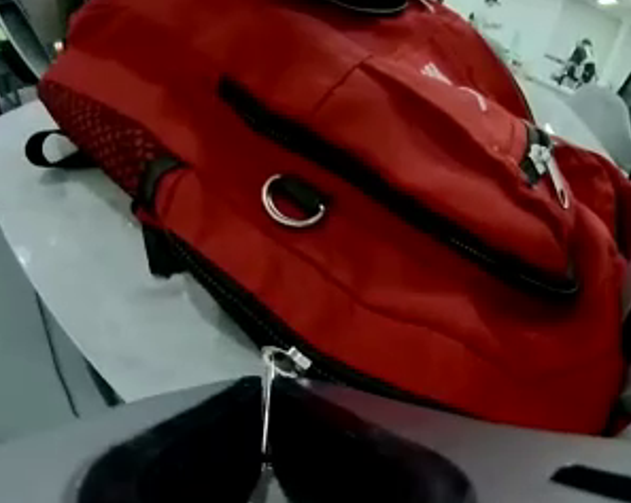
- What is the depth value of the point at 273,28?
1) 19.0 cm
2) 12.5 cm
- 2
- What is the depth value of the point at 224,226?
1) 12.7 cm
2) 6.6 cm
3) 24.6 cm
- 1
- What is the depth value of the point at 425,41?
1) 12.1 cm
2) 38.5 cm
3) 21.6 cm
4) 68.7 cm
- 3
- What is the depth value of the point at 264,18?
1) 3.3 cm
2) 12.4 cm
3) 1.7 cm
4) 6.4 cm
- 2
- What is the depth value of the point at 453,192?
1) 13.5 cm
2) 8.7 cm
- 1
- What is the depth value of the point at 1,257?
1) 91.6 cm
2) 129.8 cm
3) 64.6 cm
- 1
